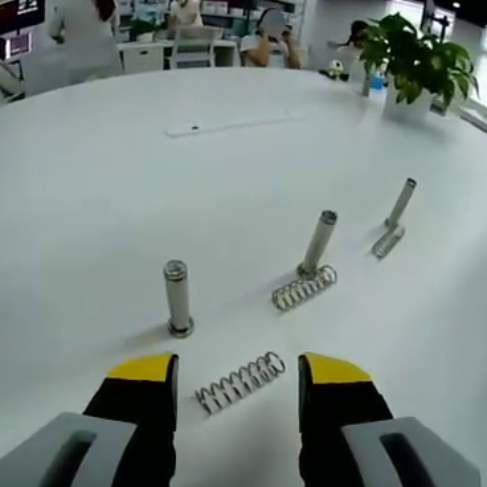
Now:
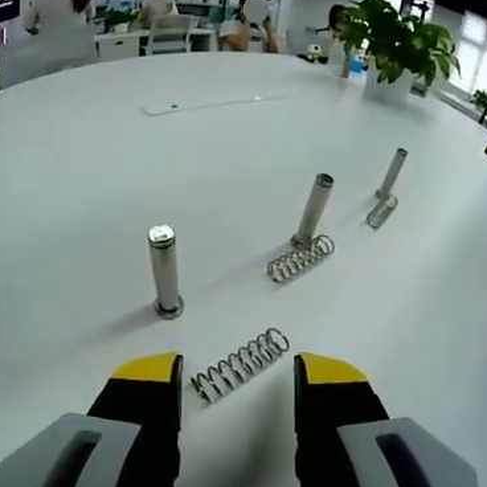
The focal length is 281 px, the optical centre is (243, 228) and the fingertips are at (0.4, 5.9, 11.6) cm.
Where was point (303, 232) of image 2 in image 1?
[309, 262]
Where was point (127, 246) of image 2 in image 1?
[143, 269]
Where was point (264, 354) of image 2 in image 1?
[261, 374]
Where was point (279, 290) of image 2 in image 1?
[282, 316]
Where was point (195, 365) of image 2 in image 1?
[199, 381]
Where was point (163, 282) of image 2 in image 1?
[176, 306]
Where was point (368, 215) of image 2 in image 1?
[375, 244]
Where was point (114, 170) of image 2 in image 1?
[132, 192]
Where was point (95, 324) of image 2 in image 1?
[107, 339]
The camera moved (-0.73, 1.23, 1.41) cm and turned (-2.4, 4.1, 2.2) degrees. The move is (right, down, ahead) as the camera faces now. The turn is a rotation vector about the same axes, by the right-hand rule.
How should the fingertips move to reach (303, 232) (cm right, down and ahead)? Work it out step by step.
Match in image 1: (309, 262)
Lens distortion: small
With the camera's turn undone = (309, 262) rotated by (2.4, -4.1, -2.2) degrees = (289, 248)
Parallax in y = 248 - 232 = 16 px
Pixels from centre = 248 - 228 = 20 px
Depth = (focal length * move down - pixels from centre * move ahead) / parallax = (281 * 1.23 - 20 * 1.41) / 16 = (345.63 - 28.2) / 16 = 317.43 / 16 = 19.8 cm
Right of the camera = (x - centre x) * depth / focal length = (303 - 243) * 19.8 / 281 = 4.2 cm
Down from the camera = (y - centre y) * depth / focal length = (232 - 228) * 19.8 / 281 = 0.3 cm
From the fingertips = (right, down, depth) - fingertips = (4.2, 0.3, 19.8) - (0.4, 5.9, 11.6) = (3.8, -5.6, 8.2) cm
Is that point where the fingertips would close? no
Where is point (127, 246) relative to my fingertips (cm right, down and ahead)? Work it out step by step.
Match in image 1: (143, 269)
Lens distortion: too large to triangulate
Depth ~ 18.2 cm
Right of the camera ~ -8.0 cm
Down from the camera ~ 1.3 cm
From the fingertips = (right, down, depth) - fingertips = (-8.0, 1.3, 18.2) - (0.4, 5.9, 11.6) = (-8.4, -4.6, 6.6) cm
Is that point where the fingertips would close? no
